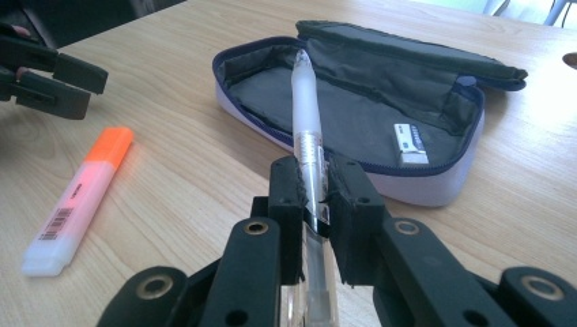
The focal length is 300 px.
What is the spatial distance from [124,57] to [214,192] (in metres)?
0.27

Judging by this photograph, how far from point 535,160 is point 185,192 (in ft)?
0.86

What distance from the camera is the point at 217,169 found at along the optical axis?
22.9 cm

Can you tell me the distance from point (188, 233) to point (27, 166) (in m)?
0.16

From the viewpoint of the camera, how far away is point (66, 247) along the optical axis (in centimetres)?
17.7

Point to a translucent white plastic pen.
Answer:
[306, 115]

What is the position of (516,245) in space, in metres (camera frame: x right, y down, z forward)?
(0.136, 0.049, 0.174)

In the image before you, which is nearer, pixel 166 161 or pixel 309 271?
pixel 309 271

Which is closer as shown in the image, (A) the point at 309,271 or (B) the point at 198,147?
(A) the point at 309,271

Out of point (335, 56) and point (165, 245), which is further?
point (335, 56)

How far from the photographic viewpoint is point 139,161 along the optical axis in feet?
0.79

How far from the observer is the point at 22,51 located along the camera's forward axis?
24.0 cm

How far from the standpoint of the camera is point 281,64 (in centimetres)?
31.7

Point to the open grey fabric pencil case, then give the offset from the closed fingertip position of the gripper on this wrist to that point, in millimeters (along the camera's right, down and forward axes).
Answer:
(354,115), offset (49, -51, 143)

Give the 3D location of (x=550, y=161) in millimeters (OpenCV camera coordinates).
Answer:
(196, -2, 218)

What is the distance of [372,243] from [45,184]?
25.9 cm

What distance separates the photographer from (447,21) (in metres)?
0.40

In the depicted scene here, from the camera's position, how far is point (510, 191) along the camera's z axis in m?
0.20

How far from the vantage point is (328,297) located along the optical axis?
8.4cm
